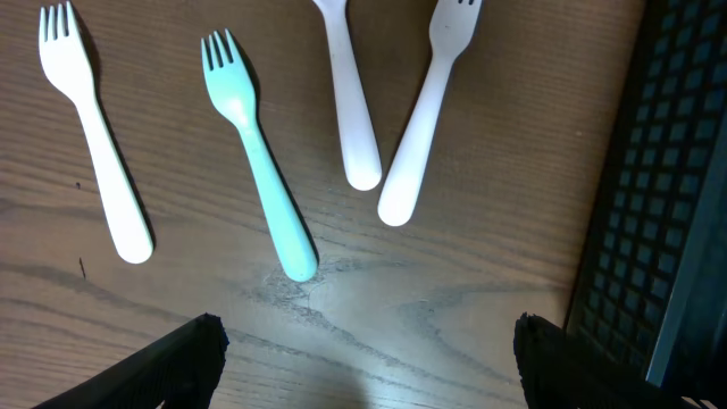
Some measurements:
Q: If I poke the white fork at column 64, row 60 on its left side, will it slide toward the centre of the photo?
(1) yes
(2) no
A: (1)
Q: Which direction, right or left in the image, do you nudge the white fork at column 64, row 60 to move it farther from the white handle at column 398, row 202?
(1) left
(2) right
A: (1)
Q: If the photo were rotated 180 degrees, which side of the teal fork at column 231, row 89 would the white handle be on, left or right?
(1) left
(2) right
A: (1)
